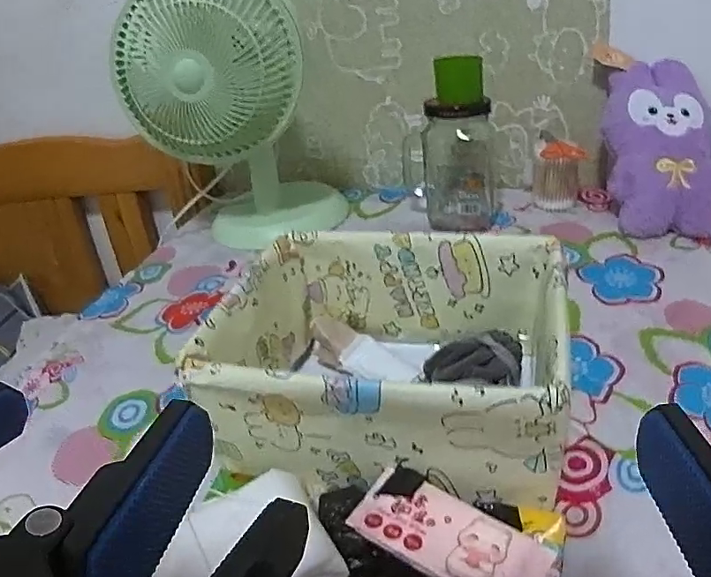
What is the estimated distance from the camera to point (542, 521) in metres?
0.237

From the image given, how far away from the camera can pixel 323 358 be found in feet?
1.283

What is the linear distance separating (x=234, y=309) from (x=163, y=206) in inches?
23.24

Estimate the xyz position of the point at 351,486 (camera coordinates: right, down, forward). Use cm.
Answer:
(-0.4, 10.0, 26.3)

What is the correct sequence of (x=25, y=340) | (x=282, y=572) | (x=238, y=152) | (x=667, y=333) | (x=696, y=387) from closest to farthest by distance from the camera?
(x=282, y=572) → (x=696, y=387) → (x=667, y=333) → (x=238, y=152) → (x=25, y=340)

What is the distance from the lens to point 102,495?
82 mm

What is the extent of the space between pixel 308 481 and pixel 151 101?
15.95 inches

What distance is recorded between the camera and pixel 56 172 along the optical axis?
32.95 inches

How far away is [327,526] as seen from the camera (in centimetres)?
24.1

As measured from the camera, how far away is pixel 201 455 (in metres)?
0.110

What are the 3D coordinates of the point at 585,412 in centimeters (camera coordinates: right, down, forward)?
(14.7, 8.3, 32.5)

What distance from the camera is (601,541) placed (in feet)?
0.793

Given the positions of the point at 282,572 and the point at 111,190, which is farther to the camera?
the point at 111,190

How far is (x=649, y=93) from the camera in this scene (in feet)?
1.674

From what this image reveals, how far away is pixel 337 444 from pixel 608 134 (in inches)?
18.66

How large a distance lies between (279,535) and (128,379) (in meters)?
0.366

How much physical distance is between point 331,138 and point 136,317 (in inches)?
14.22

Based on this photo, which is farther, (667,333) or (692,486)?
(667,333)

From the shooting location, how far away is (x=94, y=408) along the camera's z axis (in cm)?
39.7

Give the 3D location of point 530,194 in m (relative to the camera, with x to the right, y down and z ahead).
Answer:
(0.219, -0.118, 0.655)

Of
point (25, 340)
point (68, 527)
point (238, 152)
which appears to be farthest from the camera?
point (25, 340)

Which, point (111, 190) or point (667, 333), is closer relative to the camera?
point (667, 333)

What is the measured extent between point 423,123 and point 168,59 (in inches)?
13.44
